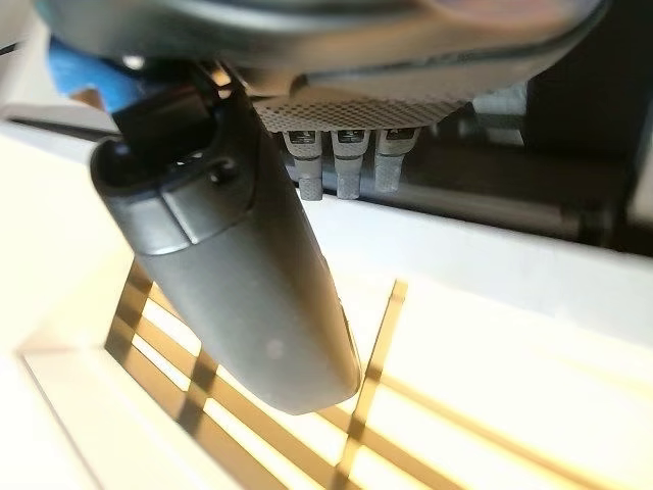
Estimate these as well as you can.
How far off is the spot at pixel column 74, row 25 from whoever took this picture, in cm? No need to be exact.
4cm

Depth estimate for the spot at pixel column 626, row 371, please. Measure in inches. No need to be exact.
5in

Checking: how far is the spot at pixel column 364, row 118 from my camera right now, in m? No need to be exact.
0.08m

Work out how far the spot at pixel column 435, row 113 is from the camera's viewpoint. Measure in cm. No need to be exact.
8cm

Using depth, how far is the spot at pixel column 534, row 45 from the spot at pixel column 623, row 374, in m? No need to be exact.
0.16m

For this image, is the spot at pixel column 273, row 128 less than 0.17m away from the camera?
yes

